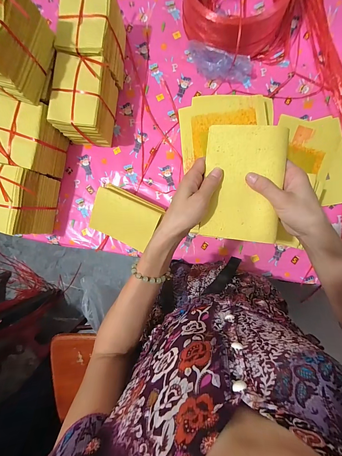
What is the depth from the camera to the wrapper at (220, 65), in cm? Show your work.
Edges: (189, 53), (252, 72)
Physical size parallel to the image plane ≈ 17.7 cm
Size in pixels = √((252 - 189)² + (72 - 53)²) = 66 px
Focal length ≈ 220 px
Depth = focal length × physical size / size in pixels = 220 × 17.7 / 66 = 59.0 cm
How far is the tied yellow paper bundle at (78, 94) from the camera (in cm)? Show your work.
Edges: (89, 57), (77, 143)
Physical size parallel to the image plane ≈ 23.2 cm
Size in pixels = √((89 - 77)² + (143 - 57)²) = 87 px
Depth = focal length × physical size / size in pixels = 220 × 23.2 / 87 = 58.7 cm
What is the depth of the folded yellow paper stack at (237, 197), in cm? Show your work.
Edges: (251, 125), (239, 240)
Physical size parallel to the image plane ≈ 16.5 cm
Size in pixels = √((251 - 239)² + (240 - 125)²) = 116 px
Depth = focal length × physical size / size in pixels = 220 × 16.5 / 116 = 31.3 cm
